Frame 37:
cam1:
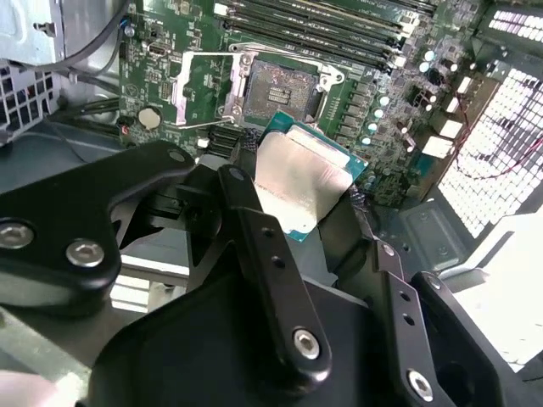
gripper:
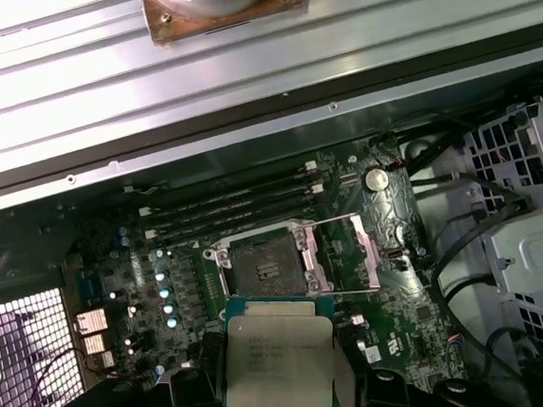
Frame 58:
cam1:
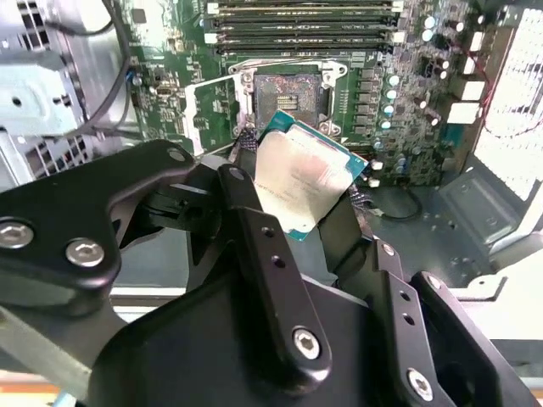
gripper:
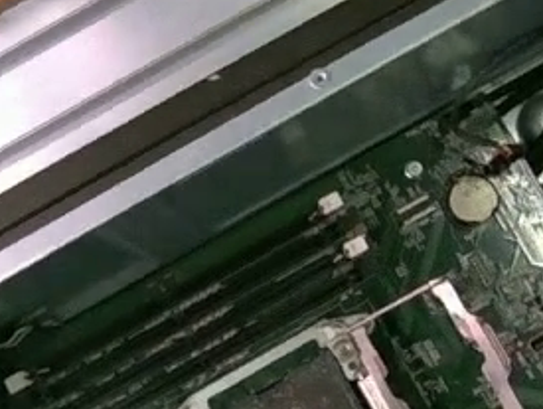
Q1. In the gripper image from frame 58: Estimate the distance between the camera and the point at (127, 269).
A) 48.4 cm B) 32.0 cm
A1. B

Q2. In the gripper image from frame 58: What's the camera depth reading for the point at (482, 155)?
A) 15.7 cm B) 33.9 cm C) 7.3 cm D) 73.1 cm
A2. B

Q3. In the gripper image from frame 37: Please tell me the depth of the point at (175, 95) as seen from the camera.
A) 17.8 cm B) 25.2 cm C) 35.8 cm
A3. C

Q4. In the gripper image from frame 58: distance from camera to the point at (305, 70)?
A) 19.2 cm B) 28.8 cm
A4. A

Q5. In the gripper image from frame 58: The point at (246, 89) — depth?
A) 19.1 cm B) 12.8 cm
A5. A

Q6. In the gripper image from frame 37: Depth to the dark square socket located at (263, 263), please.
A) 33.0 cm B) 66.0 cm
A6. A

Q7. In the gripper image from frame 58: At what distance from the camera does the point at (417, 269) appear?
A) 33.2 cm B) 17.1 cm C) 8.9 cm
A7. A

